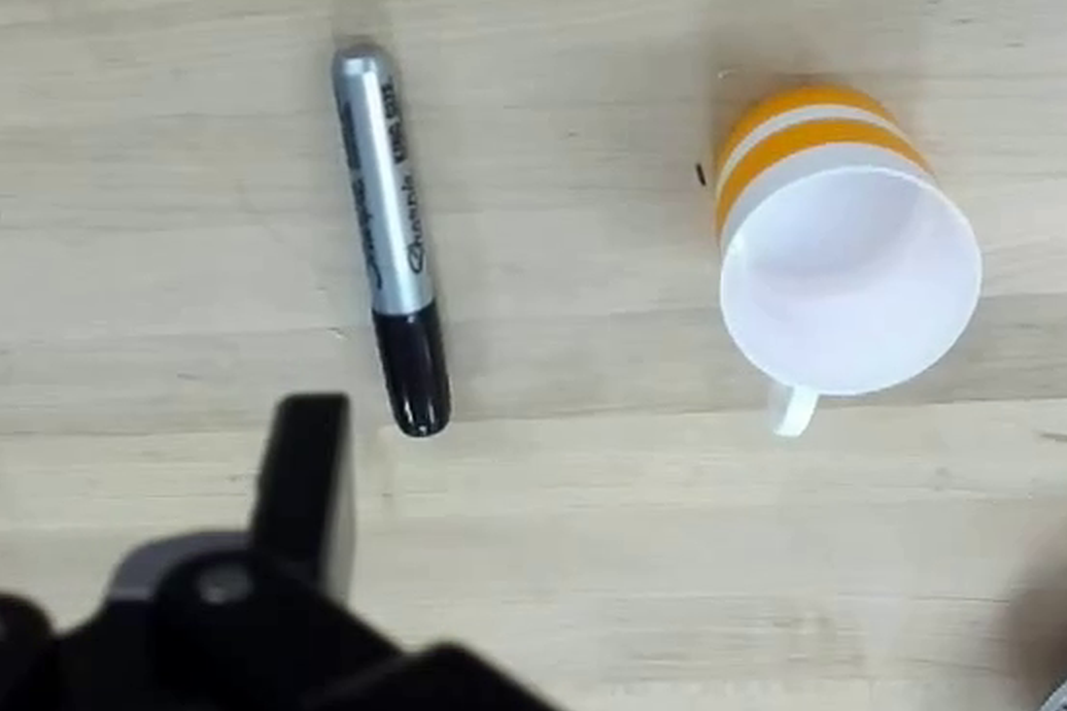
Going straight from the cup near (840, 224) to the marker near (364, 68) covers 158 millimetres.
Judging from the image, the cup near (840, 224) is about 99 millimetres long.
In camera coordinates, the marker near (364, 68) has a depth of 457 millimetres.
To fit around the cup near (840, 224), the fingers should spread 68 millimetres.
